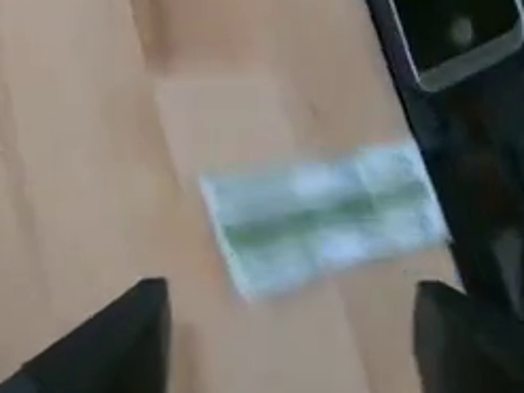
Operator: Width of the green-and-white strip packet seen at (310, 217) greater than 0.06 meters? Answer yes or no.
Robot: no
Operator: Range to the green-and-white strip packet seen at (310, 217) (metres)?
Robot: 0.208
